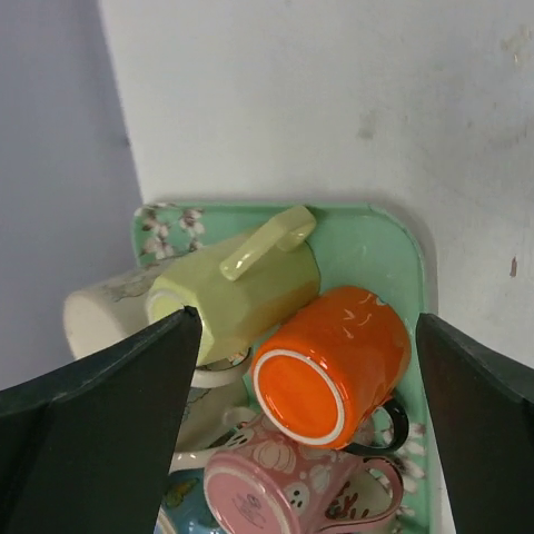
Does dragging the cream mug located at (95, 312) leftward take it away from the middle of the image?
yes
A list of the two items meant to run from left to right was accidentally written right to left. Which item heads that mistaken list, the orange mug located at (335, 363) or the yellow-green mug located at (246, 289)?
the orange mug
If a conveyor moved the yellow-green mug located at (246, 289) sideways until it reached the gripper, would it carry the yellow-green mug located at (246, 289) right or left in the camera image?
right
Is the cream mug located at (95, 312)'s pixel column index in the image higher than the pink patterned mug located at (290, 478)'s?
no
